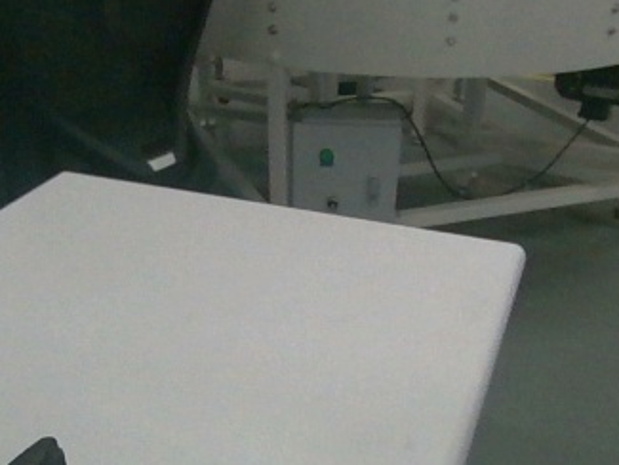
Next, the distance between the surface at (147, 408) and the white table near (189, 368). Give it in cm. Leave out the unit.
4.8

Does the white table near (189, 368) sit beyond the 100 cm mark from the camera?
No

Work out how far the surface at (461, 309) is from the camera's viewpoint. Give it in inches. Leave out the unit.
23.4

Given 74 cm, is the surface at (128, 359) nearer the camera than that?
Yes

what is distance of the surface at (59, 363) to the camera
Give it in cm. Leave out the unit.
54.4

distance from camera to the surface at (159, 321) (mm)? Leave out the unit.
590

